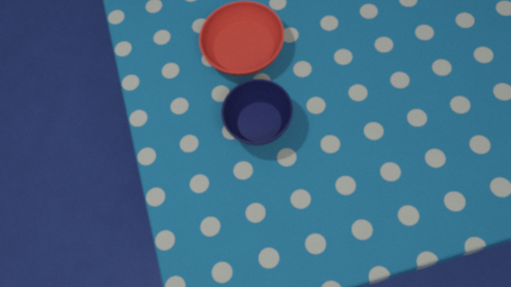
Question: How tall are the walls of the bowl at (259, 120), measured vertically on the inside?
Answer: about 31 mm

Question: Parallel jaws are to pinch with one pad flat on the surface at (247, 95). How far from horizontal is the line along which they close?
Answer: about 26 deg

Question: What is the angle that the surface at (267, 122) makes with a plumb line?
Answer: about 90 deg

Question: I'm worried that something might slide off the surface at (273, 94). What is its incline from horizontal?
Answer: about 66 deg

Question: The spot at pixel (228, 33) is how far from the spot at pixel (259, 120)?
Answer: about 134 mm

